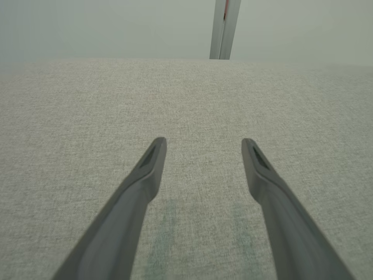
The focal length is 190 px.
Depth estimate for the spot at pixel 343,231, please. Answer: 12.8 cm
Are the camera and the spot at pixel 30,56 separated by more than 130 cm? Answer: nope
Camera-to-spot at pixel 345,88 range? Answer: 27.8 cm
